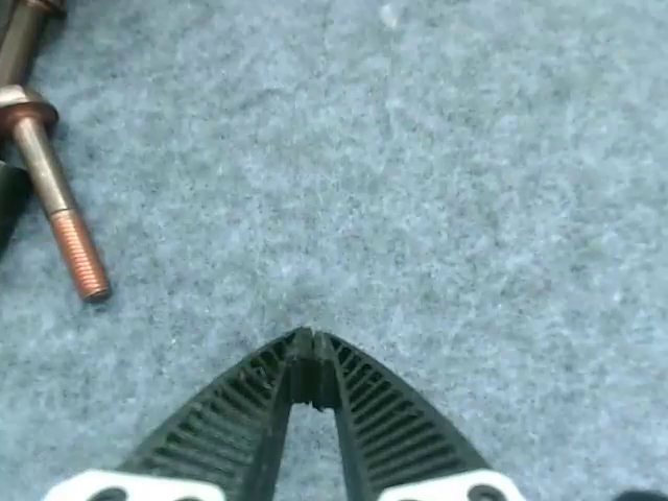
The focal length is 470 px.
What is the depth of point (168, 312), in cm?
14.7
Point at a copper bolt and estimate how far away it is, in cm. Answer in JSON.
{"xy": [26, 114], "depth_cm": 15.3}
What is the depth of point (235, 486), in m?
0.076
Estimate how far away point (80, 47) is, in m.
0.167
